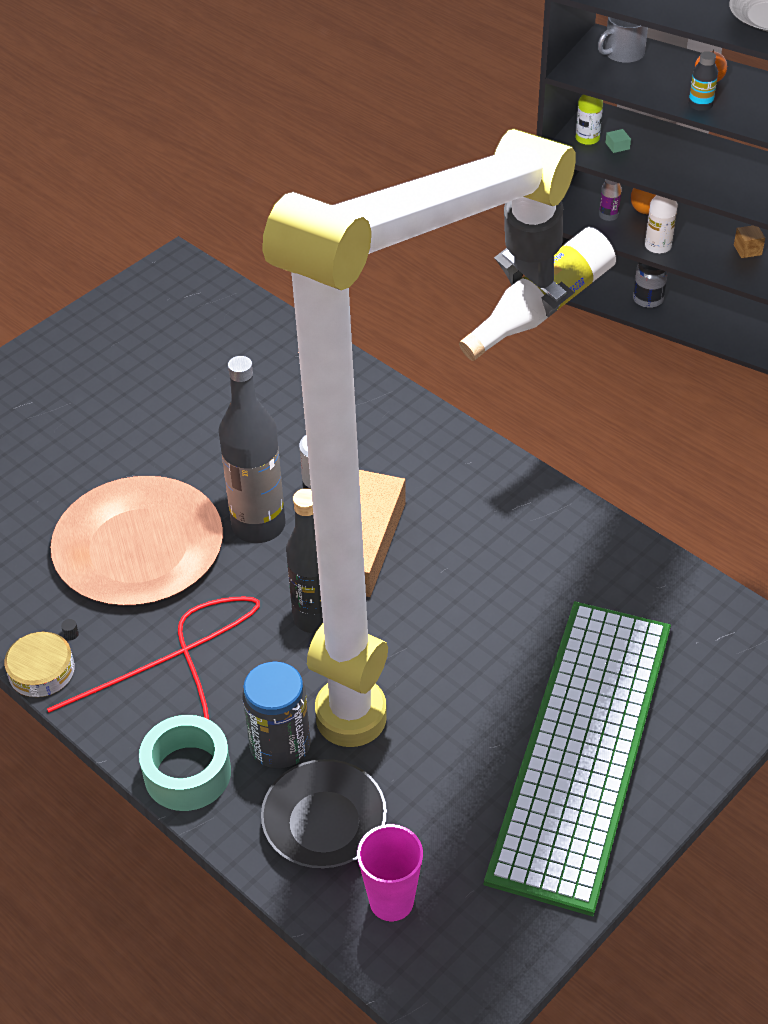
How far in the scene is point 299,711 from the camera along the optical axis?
185.6 centimetres

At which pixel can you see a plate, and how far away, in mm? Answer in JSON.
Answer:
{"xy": [321, 812], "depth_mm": 1878}

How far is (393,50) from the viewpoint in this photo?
432.2 cm

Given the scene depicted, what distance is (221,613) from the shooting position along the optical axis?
6.859 ft

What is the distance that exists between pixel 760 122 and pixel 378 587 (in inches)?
58.97

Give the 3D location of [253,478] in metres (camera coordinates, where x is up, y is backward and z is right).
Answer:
(0.044, -2.077, -0.173)

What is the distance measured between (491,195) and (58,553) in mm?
848

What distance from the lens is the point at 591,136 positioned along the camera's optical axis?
3.341 meters

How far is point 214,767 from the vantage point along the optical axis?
73.68 inches

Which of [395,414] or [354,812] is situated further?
[395,414]

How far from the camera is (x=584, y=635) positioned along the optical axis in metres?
2.037

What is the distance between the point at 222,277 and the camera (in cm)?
256.3

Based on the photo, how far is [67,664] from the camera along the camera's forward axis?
6.557 ft

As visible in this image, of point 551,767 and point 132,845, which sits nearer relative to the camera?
point 551,767

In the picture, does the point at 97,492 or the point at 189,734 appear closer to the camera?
the point at 189,734

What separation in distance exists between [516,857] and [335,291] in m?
0.750

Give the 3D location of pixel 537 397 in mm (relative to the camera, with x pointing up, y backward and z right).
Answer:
(247, -3384, 332)

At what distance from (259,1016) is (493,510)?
902 mm
